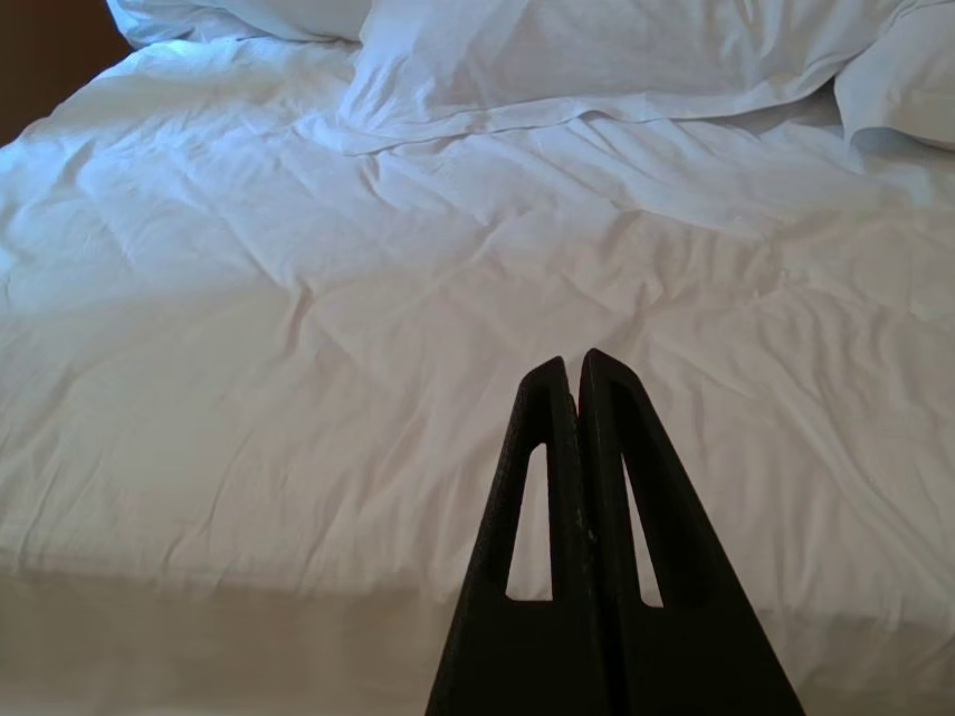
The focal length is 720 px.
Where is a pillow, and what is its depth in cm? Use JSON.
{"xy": [487, 65], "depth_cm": 90.6}
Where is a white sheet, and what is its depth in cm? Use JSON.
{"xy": [164, 361], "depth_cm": 60.4}
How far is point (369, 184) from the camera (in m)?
0.828
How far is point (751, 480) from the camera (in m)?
0.502
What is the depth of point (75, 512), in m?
0.515
